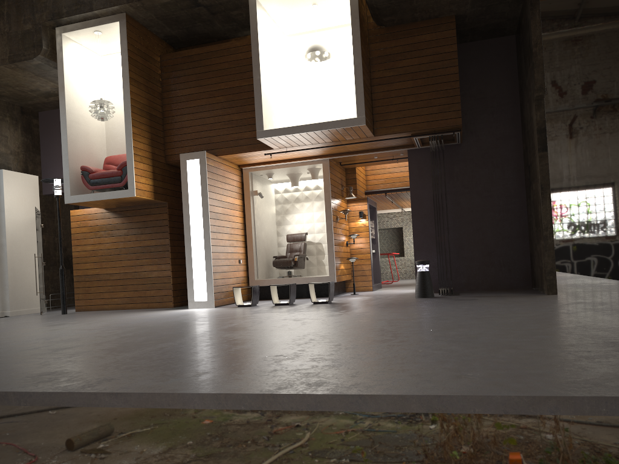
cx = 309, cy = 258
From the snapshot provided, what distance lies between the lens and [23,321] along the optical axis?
392 inches

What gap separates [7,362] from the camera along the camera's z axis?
15.6ft

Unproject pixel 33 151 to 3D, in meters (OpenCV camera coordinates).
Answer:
(-6.96, -2.70, 13.51)

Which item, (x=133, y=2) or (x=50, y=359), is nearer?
(x=50, y=359)

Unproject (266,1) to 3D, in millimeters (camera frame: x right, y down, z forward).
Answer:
(-788, -4757, 9896)

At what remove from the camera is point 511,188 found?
1072 cm

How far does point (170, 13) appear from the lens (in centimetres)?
1036

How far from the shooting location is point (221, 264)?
1087 cm

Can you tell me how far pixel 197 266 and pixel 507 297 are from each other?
5.74 metres

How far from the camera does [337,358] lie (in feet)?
12.9

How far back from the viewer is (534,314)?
19.8ft

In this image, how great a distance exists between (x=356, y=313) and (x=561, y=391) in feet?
15.8

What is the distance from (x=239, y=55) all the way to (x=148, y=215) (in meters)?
3.81

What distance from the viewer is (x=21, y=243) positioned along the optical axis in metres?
12.0

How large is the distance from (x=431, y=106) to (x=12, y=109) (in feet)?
32.7

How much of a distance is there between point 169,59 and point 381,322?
8089mm

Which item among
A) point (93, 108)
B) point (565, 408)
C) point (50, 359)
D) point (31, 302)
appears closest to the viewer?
point (565, 408)

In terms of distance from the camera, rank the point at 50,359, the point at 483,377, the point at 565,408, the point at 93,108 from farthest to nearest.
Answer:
the point at 93,108
the point at 50,359
the point at 483,377
the point at 565,408

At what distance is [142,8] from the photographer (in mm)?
10092

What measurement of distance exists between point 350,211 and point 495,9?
4837 millimetres

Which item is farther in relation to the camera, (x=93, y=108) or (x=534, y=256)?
(x=93, y=108)

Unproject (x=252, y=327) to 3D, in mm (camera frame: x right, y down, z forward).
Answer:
(-691, 827, 6473)

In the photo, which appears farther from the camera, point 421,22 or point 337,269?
point 337,269
